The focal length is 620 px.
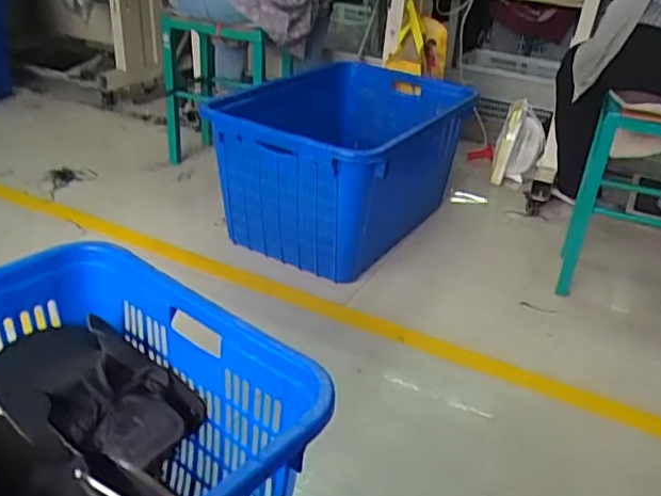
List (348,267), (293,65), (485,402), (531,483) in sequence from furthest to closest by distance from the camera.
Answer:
(293,65) → (348,267) → (485,402) → (531,483)

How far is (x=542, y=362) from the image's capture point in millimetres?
1364

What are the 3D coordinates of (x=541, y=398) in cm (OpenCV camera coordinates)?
(43.3, 30.9, 126.5)

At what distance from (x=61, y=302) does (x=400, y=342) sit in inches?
28.27

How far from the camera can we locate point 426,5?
6.897 feet

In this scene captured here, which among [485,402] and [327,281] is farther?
[327,281]

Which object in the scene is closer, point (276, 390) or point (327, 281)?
point (276, 390)

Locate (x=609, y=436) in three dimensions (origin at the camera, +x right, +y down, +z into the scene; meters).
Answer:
(0.547, 0.371, 1.201)

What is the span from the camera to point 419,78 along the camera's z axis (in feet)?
6.794

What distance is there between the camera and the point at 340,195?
4.938ft

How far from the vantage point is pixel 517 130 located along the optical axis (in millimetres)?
2200

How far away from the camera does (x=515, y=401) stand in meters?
1.252

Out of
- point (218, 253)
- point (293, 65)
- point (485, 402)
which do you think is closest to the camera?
point (485, 402)

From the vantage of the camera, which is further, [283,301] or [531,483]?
[283,301]

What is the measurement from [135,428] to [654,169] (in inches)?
74.14

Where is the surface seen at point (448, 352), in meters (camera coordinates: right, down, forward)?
(0.262, 0.233, 1.378)

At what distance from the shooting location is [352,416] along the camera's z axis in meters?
1.189

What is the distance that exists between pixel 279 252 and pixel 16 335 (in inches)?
33.00

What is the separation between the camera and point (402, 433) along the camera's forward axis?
117.5 centimetres

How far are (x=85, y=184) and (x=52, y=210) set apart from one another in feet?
1.005

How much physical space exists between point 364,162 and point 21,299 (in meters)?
0.778

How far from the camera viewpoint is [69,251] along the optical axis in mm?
937

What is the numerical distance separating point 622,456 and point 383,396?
0.470m
